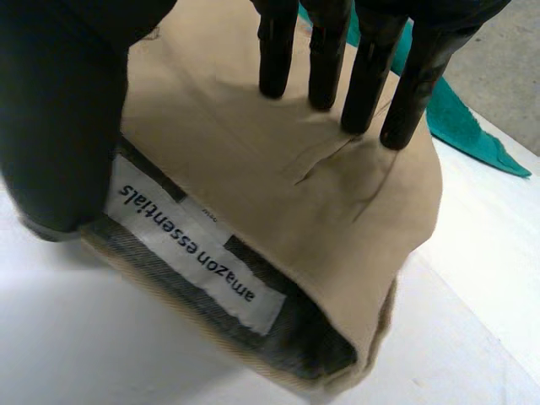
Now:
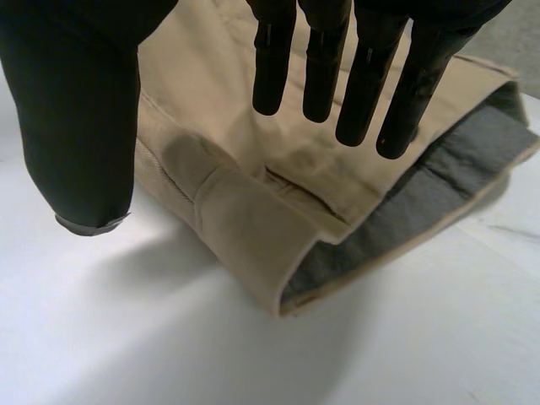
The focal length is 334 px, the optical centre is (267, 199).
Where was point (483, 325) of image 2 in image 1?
out of view
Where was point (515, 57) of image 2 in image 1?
out of view
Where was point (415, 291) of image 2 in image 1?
out of view
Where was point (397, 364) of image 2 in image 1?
out of view
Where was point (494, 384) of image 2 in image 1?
out of view
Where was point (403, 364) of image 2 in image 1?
out of view
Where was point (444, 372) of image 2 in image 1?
out of view
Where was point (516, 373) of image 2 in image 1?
out of view
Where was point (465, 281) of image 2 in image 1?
out of view
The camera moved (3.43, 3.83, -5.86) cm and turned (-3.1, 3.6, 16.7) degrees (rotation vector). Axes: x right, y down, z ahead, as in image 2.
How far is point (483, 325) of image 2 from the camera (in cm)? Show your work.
Same point in image 1: out of view, so can't triangulate
Estimated depth: about 14.8 cm
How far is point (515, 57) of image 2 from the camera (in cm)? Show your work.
Same point in image 1: out of view, so can't triangulate
Estimated depth: about 57.3 cm
